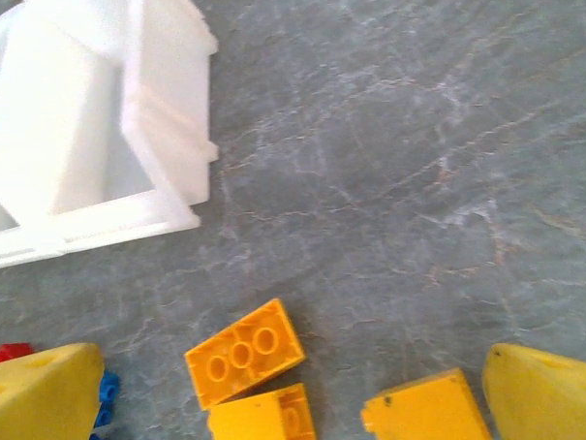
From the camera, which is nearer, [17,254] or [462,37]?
[462,37]

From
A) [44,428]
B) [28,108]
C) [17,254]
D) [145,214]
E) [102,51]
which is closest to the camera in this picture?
[44,428]

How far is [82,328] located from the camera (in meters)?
0.281

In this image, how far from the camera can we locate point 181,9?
0.815 feet

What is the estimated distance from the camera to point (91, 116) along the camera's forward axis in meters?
0.300

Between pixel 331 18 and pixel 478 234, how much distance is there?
0.554 feet

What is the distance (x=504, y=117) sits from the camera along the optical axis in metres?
0.189

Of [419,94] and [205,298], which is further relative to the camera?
[205,298]

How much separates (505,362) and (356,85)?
184 millimetres

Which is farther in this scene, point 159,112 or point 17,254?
point 17,254

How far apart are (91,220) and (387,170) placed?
0.611 feet

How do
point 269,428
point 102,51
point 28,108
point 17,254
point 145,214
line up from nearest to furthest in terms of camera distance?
point 269,428 < point 145,214 < point 28,108 < point 17,254 < point 102,51

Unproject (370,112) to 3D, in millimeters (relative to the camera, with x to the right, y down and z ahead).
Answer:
(45, -63, 221)

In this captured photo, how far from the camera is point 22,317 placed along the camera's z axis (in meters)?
0.314

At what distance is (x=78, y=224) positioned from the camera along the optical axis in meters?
0.246

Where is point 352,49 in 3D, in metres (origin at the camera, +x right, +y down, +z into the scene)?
(0.037, -0.107, 0.238)

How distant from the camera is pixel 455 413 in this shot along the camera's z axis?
14.1 cm

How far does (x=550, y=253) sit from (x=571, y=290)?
0.017m

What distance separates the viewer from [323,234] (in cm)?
21.6

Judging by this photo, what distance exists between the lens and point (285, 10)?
0.887 feet

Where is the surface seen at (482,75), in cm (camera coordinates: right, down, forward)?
(10.0, -7.7, 19.9)

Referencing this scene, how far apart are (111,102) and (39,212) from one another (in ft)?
0.401

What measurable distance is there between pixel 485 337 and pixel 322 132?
14.2 cm
